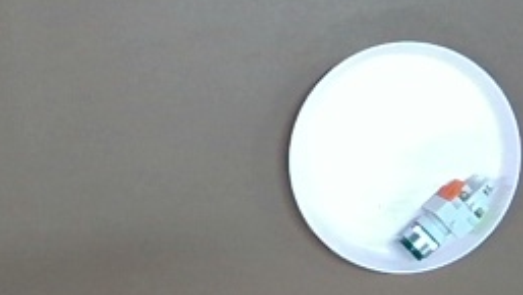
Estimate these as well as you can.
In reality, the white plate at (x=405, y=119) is 7.2 inches wide.
